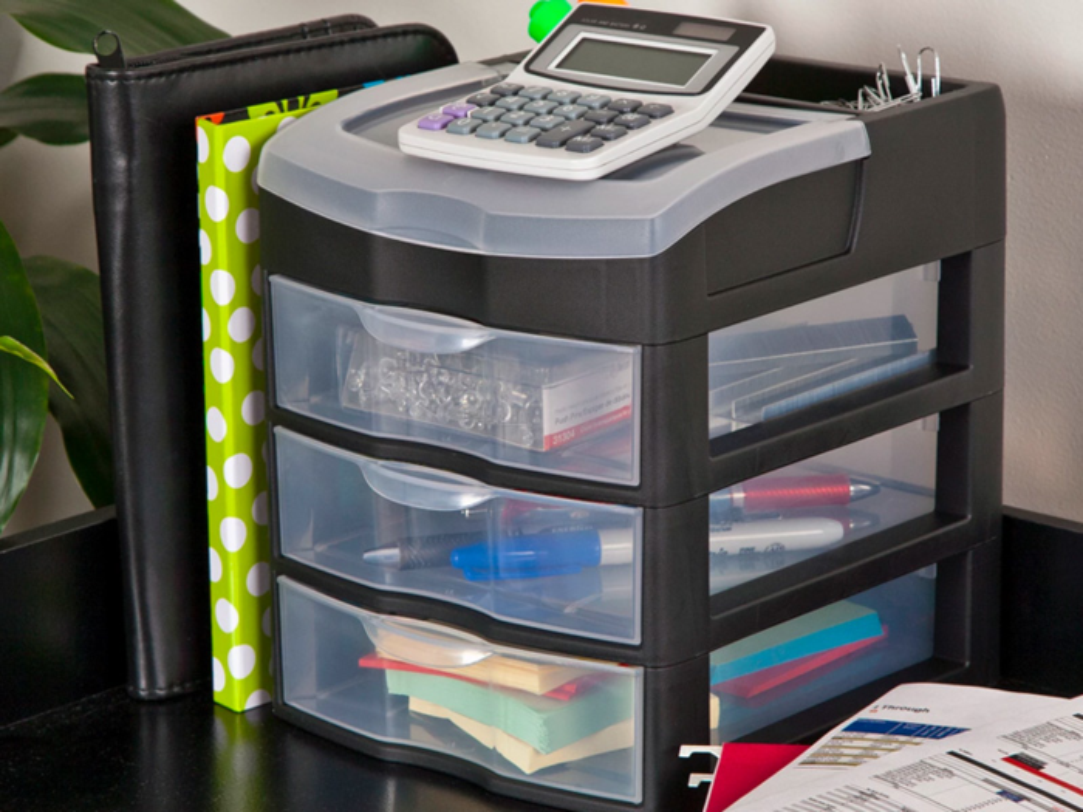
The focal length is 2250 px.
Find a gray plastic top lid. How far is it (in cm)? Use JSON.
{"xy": [537, 208], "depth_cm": 81.2}
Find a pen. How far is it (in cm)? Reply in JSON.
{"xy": [791, 494], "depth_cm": 90.5}
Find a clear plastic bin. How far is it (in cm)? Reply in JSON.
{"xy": [457, 384], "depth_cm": 86.7}
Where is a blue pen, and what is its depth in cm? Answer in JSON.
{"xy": [545, 554], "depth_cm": 86.1}
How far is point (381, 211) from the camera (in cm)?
84.7
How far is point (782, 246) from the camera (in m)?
0.849
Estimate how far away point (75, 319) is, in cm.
121.6
